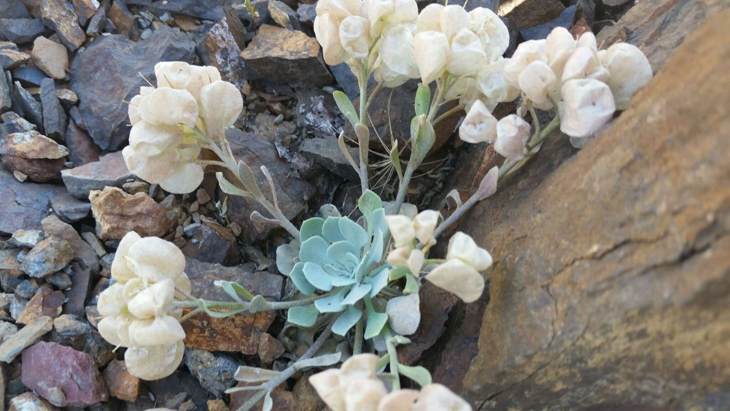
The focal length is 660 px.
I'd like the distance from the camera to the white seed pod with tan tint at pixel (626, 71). Approximately 15.1 cm
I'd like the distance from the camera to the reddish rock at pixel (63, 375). Approximately 18.0 cm
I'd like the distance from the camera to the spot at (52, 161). Approximately 21.6 cm
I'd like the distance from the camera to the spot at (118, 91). Approximately 22.6 cm
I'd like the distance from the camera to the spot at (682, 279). Approximately 12.4 cm
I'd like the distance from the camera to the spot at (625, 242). Approximately 13.3 cm
